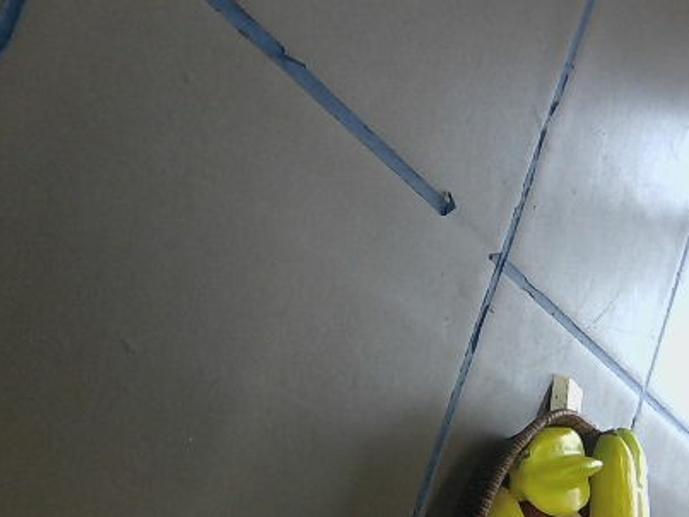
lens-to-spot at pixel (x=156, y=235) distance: 0.370 m
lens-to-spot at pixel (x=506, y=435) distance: 0.659 m
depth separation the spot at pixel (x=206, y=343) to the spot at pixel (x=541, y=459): 0.200 m
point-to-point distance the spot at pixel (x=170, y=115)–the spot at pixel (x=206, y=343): 0.111 m
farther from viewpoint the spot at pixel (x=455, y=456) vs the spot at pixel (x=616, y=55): the spot at pixel (x=616, y=55)
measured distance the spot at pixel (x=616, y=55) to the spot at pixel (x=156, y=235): 0.509 m
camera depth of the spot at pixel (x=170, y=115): 0.369 m
